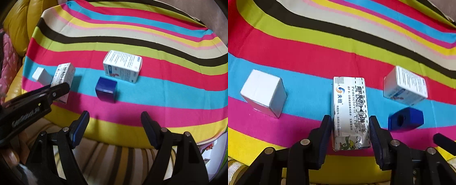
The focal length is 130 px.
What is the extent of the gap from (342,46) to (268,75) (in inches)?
5.92

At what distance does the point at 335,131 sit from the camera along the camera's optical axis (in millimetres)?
107

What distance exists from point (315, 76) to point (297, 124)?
0.241 feet

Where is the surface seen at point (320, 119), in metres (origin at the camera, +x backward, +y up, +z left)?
(-0.155, -0.034, 0.028)

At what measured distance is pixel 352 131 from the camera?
0.11 m

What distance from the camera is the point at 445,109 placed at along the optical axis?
235 mm

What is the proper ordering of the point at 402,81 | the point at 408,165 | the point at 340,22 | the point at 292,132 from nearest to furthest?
the point at 408,165, the point at 292,132, the point at 402,81, the point at 340,22

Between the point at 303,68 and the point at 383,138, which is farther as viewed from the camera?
the point at 303,68

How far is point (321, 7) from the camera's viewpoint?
0.896ft

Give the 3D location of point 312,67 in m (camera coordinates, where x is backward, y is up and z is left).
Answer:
(-0.185, 0.037, 0.045)

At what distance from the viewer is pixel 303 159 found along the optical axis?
0.07 m

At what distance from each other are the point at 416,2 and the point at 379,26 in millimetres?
294

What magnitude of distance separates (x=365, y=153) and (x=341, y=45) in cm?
18.8

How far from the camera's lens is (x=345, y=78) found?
127mm

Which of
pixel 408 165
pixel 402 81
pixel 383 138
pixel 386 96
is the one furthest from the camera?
pixel 386 96

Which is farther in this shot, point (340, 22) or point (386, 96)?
point (340, 22)

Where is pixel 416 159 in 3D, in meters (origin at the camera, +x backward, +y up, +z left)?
(-0.063, -0.045, -0.047)

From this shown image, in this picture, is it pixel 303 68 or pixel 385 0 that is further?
pixel 385 0

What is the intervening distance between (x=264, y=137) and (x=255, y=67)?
0.345ft

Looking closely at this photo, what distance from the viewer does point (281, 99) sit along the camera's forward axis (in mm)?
137

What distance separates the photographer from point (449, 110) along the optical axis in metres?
0.24

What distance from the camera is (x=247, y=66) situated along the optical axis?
0.498ft

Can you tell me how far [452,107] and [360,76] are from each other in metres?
0.29
